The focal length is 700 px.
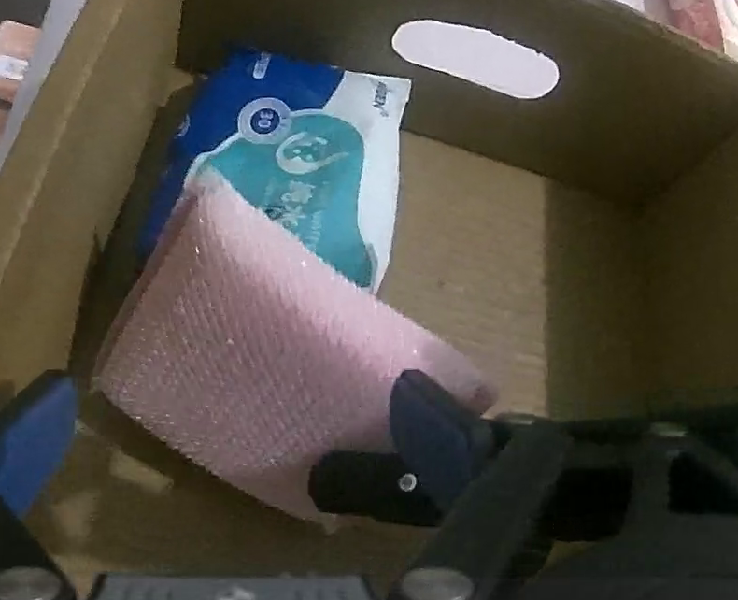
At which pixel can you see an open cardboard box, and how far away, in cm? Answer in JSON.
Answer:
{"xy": [59, 181], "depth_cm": 16.3}

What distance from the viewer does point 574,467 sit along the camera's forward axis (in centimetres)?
9.3

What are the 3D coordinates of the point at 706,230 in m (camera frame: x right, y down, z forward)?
(0.167, -0.028, 0.312)

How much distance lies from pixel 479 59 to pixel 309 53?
0.246ft

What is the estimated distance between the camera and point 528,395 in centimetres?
30.0

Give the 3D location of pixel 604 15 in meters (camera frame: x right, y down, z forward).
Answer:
(0.102, -0.113, 0.261)

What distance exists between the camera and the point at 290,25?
278 millimetres

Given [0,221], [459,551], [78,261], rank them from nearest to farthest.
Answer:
[459,551]
[0,221]
[78,261]

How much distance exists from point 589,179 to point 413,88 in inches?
4.36

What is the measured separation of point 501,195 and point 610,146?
6.1 centimetres

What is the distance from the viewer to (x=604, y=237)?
13.79 inches

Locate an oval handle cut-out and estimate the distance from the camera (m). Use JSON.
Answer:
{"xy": [475, 60], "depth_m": 0.290}

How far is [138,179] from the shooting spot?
271mm

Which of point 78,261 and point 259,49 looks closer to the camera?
point 78,261

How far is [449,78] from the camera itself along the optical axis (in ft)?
0.986

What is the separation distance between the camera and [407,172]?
0.325 metres

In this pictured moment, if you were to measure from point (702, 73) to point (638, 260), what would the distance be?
10.9 centimetres

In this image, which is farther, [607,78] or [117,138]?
[607,78]

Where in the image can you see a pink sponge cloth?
[274, 359]

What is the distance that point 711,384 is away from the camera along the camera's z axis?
0.283 metres
